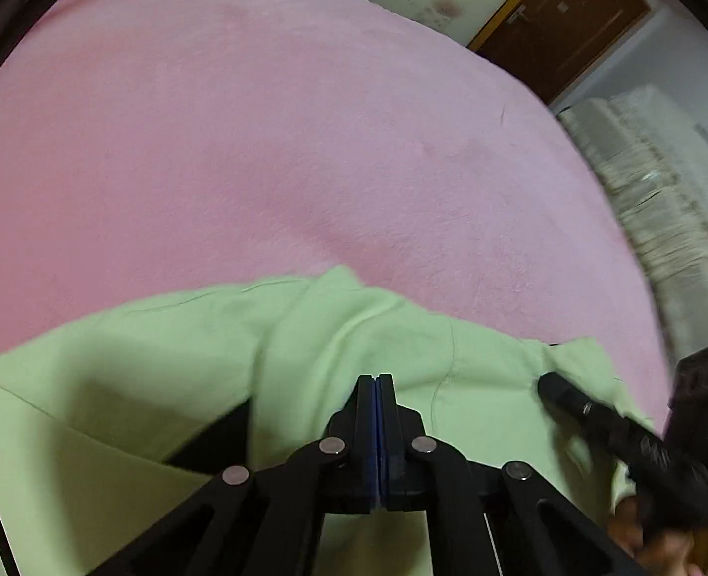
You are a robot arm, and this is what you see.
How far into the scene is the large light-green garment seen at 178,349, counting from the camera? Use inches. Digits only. 4.9
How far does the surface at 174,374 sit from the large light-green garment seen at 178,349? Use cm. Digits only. 1.2
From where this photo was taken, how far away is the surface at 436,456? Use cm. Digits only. 7.1
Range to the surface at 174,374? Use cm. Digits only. 11.9
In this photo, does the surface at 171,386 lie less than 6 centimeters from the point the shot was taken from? no
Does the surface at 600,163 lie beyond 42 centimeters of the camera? yes
